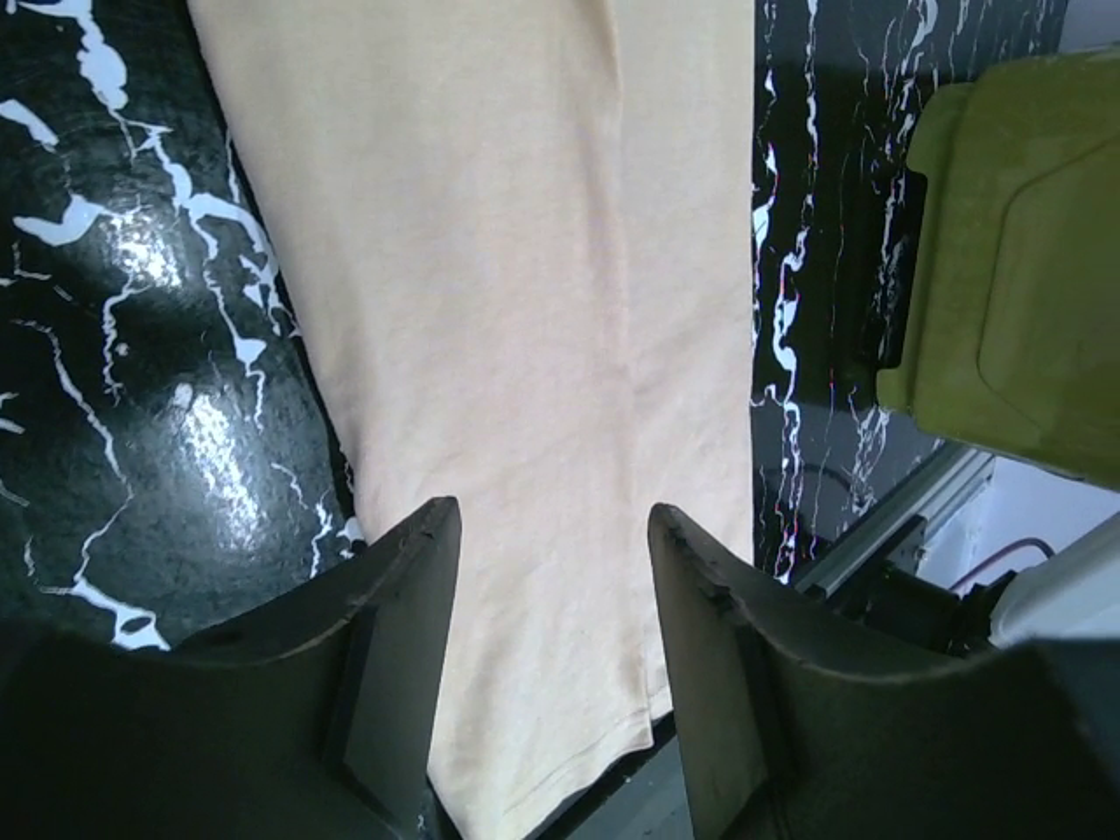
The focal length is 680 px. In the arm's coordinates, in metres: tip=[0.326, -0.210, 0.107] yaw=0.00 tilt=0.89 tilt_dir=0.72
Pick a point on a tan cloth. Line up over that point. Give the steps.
Tan cloth: pixel (503, 188)
Spot straight below the gripper: (356, 416)
Offset right in the image ≈ 0.055 m
Offset up in the image ≈ 0.068 m
Image right, in the arm's axes = (cos(yaw), sin(yaw)) = (cos(0.00), sin(0.00)) = (1.000, 0.000)
Image up, in the arm's axes = (-sin(yaw), cos(yaw)) = (0.000, 1.000)
Move = offset right · image right + offset up · image up = 0.055 · (1.000, 0.000) + 0.068 · (0.000, 1.000) = (0.055, 0.068) m
Target = tip + move = (0.326, -0.210) + (0.055, 0.068) = (0.381, -0.142) m
Distance to move = √(0.055² + 0.068²) = 0.087 m
Lined up before moving (within 0.02 m)? 0.087 ≥ 0.02, so no
